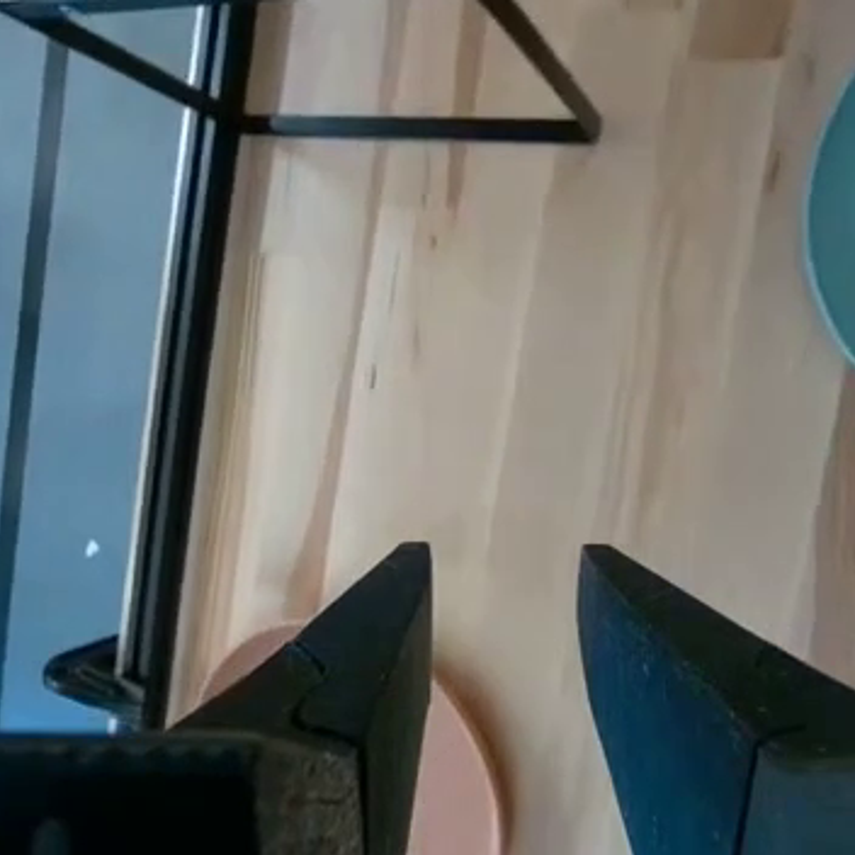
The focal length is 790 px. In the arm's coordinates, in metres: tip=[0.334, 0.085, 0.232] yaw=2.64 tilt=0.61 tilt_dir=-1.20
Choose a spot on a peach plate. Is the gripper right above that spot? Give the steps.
Peach plate: at (450, 776)
Spot straight below the gripper: (746, 505)
Gap right in the picture: about -0.139 m
Gap up in the picture: about -0.137 m
Picture right, in the arm's axes = (cos(yaw), sin(yaw)) = (cos(2.64), sin(2.64)) = (-0.877, 0.481)
Picture up, in the arm's axes = (-sin(yaw), cos(yaw)) = (-0.481, -0.877)
Move = gap right * picture right + gap up * picture up = -0.139 * (-0.877, 0.481) + (-0.137) * (-0.481, -0.877) = (0.188, 0.053) m
Target = tip + move = (0.334, 0.085) + (0.188, 0.053) = (0.522, 0.138) m
Length of the move = sqrt(0.188^2 + 0.053^2) = 0.195 m
Lined up (within 0.02 m)? 0.195 >= 0.02, so no
